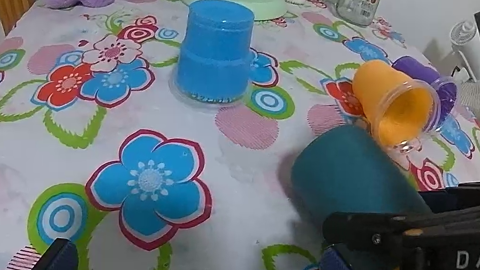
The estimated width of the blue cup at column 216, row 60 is 2.3 inches.
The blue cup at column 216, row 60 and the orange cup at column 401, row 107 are 7.6 inches apart.
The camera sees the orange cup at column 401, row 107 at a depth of 9.4 inches.
